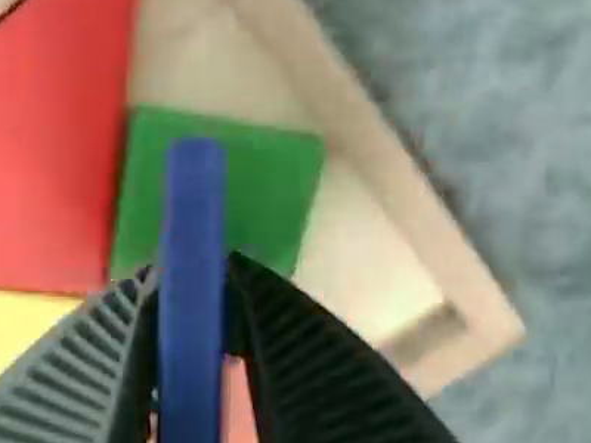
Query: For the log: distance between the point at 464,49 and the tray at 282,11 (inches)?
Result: I get 1.4 inches.
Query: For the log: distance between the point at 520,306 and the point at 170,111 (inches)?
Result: I get 3.3 inches.
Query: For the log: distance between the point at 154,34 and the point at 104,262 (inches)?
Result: I get 1.7 inches.
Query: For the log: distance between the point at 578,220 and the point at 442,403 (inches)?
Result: I get 1.9 inches.
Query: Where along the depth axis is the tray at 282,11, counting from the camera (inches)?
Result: Roughly 4.4 inches from the viewpoint.
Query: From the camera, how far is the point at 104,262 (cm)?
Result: The depth is 12.6 centimetres.
